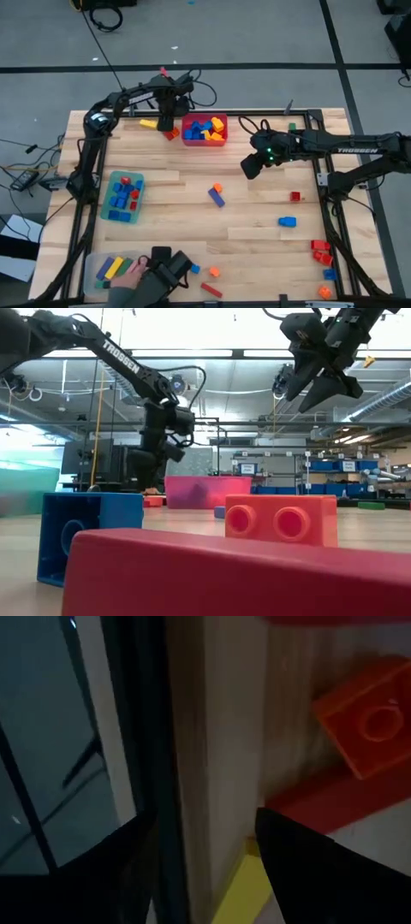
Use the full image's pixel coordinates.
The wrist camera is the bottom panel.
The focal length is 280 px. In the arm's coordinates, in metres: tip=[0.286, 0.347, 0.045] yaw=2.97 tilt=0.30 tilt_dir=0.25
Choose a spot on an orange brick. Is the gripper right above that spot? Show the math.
Orange brick: pixel (379, 718)
Where the gripper would land: (228, 775)
Gap right in the picture ≈ 0.054 m
Gap up in the picture ≈ 0.040 m
Picture right, in the arm's axes = (cos(yaw), sin(yaw)) = (cos(2.97), sin(2.97)) = (-0.985, 0.171)
Picture up, in the arm's axes = (-sin(yaw), cos(yaw)) = (-0.171, -0.985)
Move = gap right × picture right + gap up × picture up = 0.054 × (-0.985, 0.171) + 0.040 × (-0.171, -0.985) = (-0.060, -0.030) m
Target = tip + move = (0.286, 0.347) + (-0.060, -0.030) = (0.226, 0.317) m
Distance to move = √((-0.060)² + (-0.030)²) = 0.067 m
Lined up (within 0.02 m)? 0.067 ≥ 0.02, so no
